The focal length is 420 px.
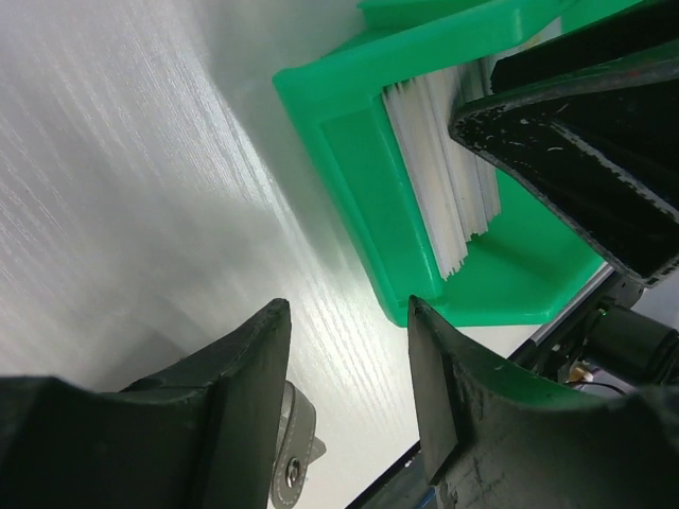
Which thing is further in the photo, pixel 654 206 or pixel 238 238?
pixel 238 238

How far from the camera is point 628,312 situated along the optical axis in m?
0.381

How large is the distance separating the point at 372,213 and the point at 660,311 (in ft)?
1.967

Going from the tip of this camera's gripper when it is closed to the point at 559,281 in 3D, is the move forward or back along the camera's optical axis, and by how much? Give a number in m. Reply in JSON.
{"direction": "forward", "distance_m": 0.022}

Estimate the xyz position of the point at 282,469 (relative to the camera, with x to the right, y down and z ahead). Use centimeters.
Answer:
(-2.2, 7.5, 14.5)

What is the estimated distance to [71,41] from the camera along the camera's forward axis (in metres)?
0.110

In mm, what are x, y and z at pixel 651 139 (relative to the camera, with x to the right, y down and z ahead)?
(83, -31, 110)

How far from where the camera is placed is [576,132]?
0.121 metres

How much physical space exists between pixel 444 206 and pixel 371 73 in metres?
0.061

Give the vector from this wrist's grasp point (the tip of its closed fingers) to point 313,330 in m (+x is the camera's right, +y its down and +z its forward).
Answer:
(-0.016, 0.017, 0.053)

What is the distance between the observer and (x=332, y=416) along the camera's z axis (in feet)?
0.775

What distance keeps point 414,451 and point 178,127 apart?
0.279 metres

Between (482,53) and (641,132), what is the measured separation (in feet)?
0.162

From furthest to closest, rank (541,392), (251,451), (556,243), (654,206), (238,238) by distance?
(556,243) > (238,238) > (654,206) > (251,451) > (541,392)

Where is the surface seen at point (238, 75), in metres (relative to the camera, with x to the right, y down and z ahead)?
(-0.036, -0.060, 0.137)

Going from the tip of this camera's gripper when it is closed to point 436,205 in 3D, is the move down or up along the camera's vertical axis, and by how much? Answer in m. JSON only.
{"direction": "up", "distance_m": 0.038}

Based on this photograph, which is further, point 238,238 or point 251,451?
point 238,238

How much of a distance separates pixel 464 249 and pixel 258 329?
101 mm

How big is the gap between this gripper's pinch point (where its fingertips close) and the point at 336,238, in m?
0.048

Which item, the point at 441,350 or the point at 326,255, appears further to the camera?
the point at 326,255

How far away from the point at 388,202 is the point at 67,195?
0.330ft

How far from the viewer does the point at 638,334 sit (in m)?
0.359

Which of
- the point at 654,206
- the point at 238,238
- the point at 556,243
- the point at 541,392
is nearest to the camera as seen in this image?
the point at 541,392

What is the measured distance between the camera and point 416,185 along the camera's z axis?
14.3 centimetres

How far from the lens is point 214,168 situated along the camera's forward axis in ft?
0.475

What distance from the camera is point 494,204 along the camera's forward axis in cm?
18.2

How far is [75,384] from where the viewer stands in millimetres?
144
